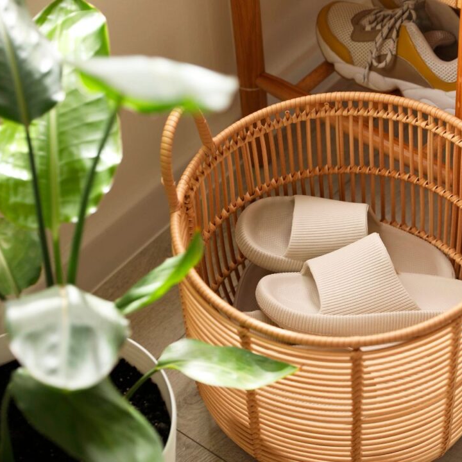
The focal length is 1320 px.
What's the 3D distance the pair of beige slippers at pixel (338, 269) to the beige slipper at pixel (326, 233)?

6.6 cm

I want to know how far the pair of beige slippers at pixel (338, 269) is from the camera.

139.3 cm

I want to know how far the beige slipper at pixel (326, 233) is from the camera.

144.4 cm

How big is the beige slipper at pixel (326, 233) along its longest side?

23.8 cm

